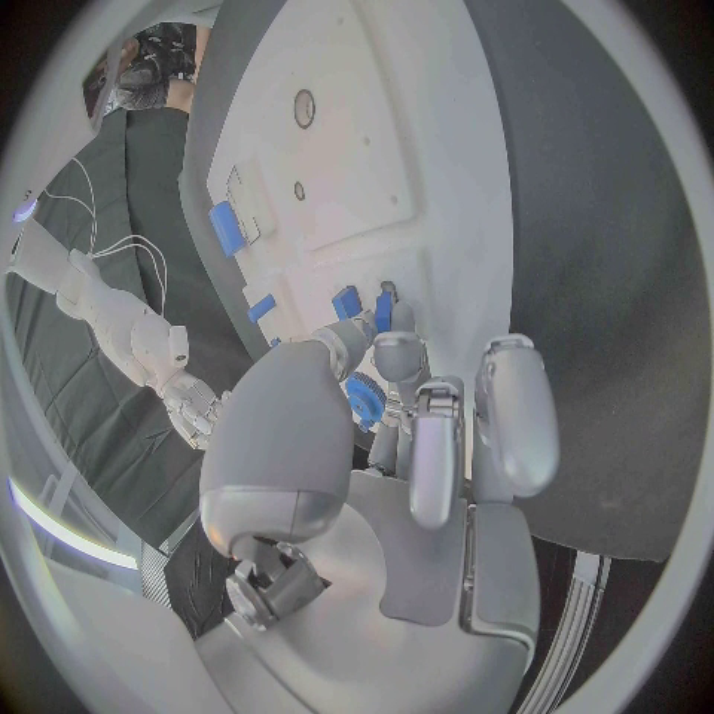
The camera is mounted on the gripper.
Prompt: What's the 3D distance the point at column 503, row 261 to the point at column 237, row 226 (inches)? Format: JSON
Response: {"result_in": 11.7}

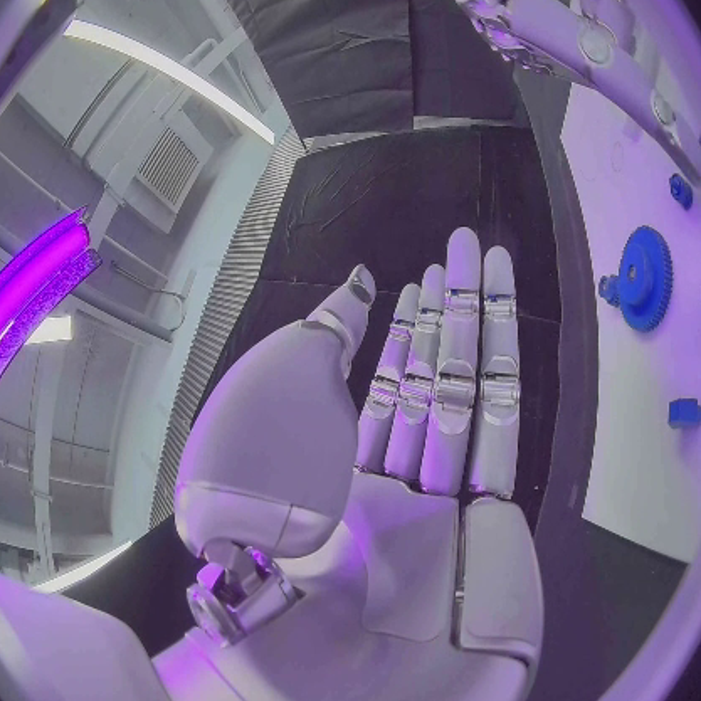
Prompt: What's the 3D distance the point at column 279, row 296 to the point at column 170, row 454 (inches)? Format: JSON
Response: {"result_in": 47.6}

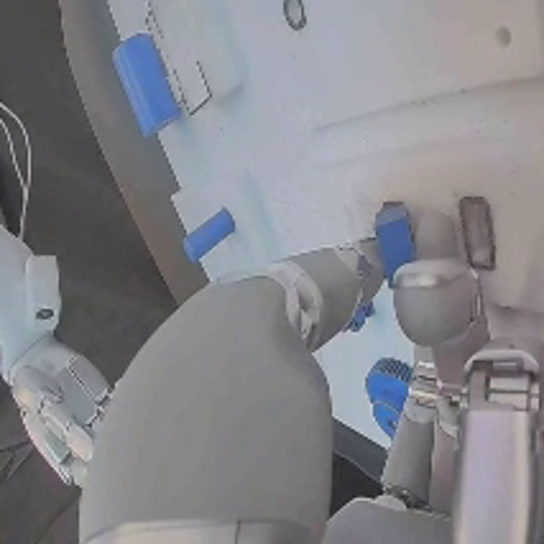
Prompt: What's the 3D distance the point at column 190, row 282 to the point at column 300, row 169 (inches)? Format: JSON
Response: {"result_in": 15.3}

